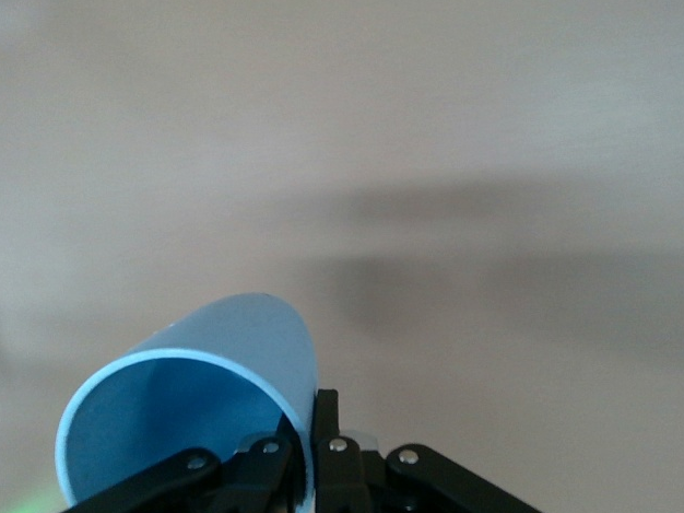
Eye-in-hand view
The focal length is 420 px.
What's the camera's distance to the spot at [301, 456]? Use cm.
12.8 centimetres

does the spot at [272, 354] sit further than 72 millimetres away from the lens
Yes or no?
Yes

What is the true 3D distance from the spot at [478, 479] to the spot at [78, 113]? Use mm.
528 millimetres

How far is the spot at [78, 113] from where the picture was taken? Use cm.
46.1 centimetres

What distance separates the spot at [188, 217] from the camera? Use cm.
42.1 centimetres

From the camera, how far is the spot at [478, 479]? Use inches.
4.0 inches

